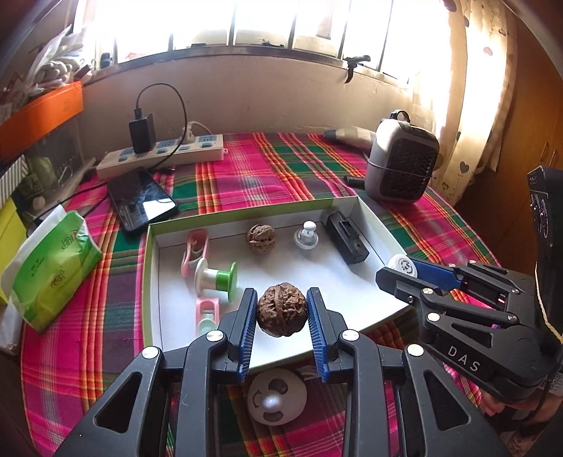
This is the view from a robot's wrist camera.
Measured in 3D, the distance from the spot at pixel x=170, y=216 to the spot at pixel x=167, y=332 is 14.7 centimetres.
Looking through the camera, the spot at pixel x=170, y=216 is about 24.3 centimetres away.
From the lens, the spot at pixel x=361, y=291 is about 20.2 centimetres away.
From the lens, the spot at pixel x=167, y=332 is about 14.9 centimetres away.
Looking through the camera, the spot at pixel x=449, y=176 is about 69.3 centimetres away.
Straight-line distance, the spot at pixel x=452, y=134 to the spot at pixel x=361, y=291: 47.2 centimetres.
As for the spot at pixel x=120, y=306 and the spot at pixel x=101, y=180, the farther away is the spot at pixel x=101, y=180.
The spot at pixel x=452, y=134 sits 35.3 centimetres from the camera.
